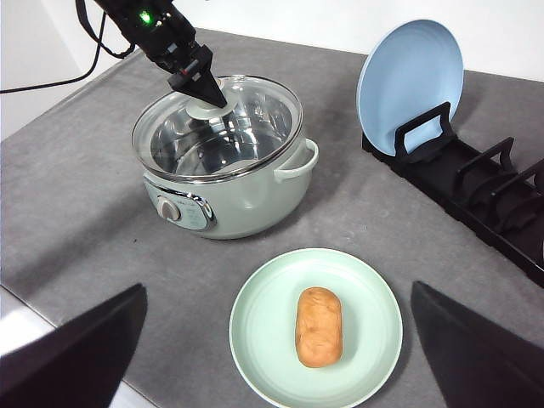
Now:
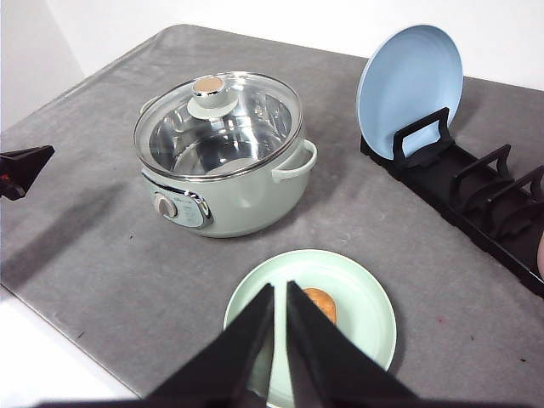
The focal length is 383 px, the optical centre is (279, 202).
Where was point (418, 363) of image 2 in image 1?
[425, 359]
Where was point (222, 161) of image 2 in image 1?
[223, 162]
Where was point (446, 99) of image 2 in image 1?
[447, 94]
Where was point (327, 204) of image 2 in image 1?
[330, 202]
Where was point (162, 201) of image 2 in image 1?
[165, 205]
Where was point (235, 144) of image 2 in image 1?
[236, 145]
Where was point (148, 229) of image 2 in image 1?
[152, 232]
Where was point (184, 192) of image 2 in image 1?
[186, 195]
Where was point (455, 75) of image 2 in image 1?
[455, 68]
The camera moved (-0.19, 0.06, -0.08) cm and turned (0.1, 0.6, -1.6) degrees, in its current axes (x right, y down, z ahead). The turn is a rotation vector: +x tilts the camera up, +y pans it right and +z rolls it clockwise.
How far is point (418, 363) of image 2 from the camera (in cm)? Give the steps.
In image 1: (425, 359)
Lens distortion: small
With the camera's turn undone = (425, 359) rotated by (-0.1, -0.6, 1.6) degrees = (416, 363)
Disparity in x = 416 - 418 = -2 px, too small to triangulate
Depth ≈ 43.0 cm
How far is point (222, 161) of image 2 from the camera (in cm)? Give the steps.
In image 1: (223, 162)
Lens distortion: small
With the camera's turn undone = (223, 162) rotated by (-0.1, -0.6, 1.6) degrees = (220, 161)
Disparity in x = 220 - 222 = -2 px, too small to triangulate
Depth ≈ 63.5 cm
